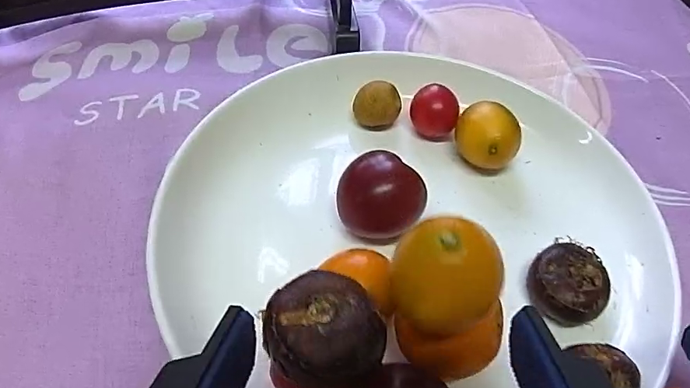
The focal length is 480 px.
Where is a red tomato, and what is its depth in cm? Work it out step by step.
Pixel: (433, 106)
Opposite edges: (424, 137), (443, 86)
Apparent size = sqrt((443 - 424)**2 + (137 - 86)**2) = 54 px
Physical size ~ 3.3 cm
Distance from the camera = focal length * physical size / apparent size = 480 * 3.3 / 54 = 29.3 cm
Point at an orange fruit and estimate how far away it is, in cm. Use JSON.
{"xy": [446, 265], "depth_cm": 14.6}
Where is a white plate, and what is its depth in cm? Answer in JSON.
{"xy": [243, 215], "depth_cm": 23.0}
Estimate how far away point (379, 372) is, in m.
0.155
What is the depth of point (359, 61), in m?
0.285
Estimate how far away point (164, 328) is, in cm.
16.0
